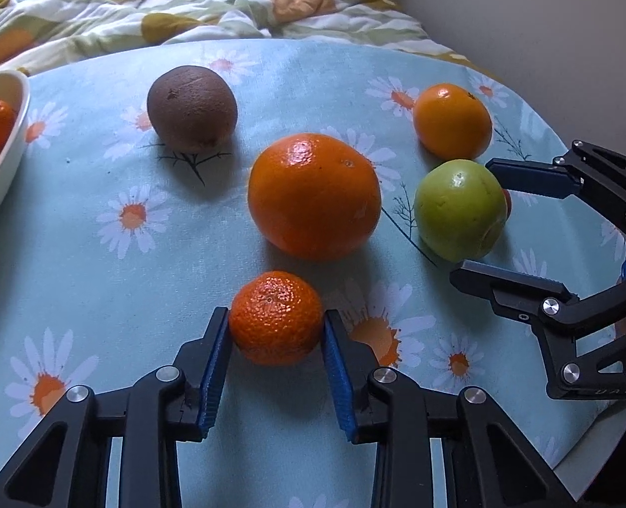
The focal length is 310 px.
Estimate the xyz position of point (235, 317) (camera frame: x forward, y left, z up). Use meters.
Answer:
(0.105, 0.027, -0.022)

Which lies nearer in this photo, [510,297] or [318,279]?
[510,297]

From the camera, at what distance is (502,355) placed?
0.15 metres

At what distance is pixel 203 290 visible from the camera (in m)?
0.13

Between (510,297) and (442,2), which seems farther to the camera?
(442,2)

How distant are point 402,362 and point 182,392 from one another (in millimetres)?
102

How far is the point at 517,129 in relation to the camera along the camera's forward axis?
0.26 meters

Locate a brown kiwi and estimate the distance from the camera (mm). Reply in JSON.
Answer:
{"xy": [192, 107], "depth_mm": 131}

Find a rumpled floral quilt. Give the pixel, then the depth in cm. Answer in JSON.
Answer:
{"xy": [189, 7], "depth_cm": 55.8}

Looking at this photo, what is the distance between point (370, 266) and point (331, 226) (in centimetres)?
4.6

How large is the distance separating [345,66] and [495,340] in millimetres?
236

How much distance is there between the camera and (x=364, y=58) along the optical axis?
24.2 cm

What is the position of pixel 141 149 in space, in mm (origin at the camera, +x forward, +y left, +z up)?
(152, 99, 60)

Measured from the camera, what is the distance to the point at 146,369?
0.360ft

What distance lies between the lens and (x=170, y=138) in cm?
13.7

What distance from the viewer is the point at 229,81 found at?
0.19 meters

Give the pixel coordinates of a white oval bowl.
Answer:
(5,167)

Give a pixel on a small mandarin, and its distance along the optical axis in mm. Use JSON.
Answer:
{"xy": [275, 327], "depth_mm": 101}

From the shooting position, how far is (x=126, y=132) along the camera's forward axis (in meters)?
0.15

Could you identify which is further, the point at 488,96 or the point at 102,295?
the point at 488,96

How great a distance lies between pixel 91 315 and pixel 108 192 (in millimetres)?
67
